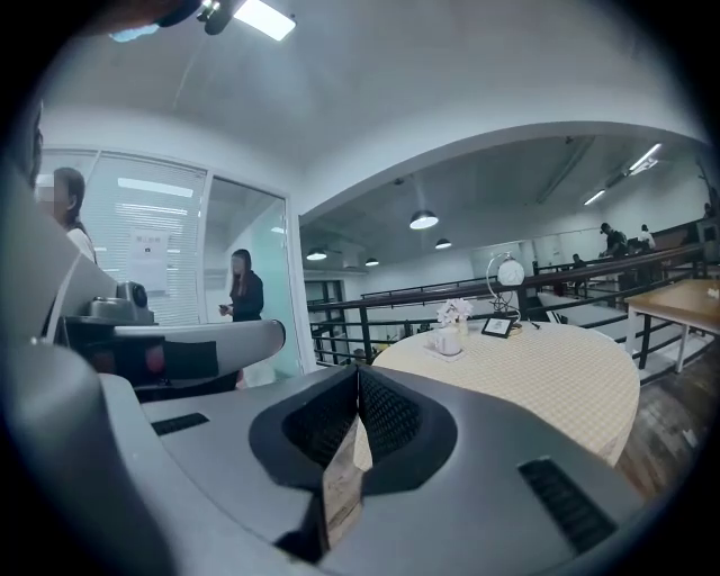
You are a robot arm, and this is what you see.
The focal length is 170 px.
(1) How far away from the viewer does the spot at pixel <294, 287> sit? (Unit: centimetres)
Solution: 182.5
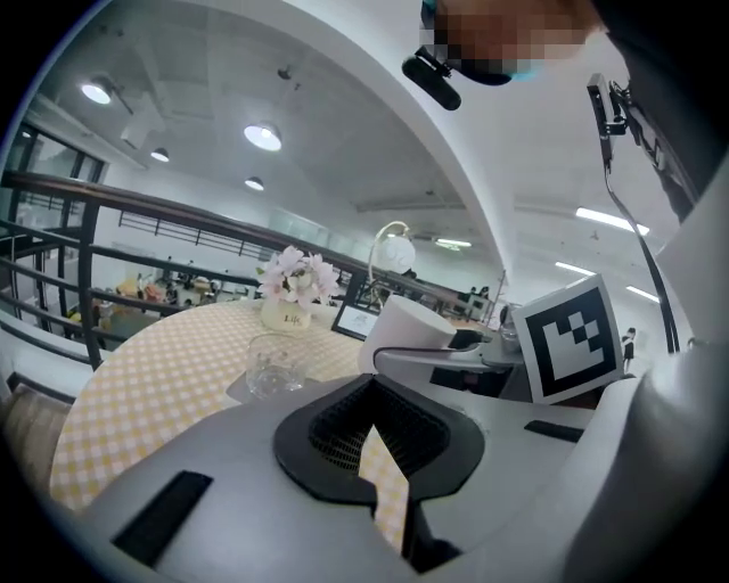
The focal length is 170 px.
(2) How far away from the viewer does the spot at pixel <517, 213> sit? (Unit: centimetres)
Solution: 291.8
